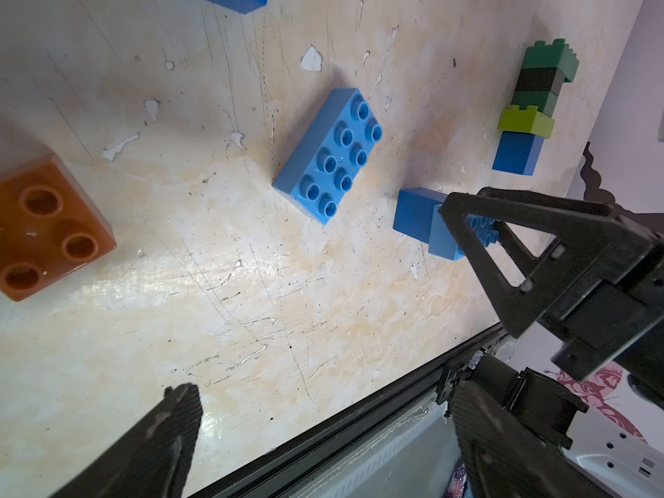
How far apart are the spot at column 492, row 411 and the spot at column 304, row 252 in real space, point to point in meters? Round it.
about 0.13 meters
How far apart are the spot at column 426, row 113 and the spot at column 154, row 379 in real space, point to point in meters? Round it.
about 0.24 meters
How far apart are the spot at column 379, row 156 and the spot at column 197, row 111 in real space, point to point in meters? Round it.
about 0.12 meters
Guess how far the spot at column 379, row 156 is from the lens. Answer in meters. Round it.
about 0.20 meters
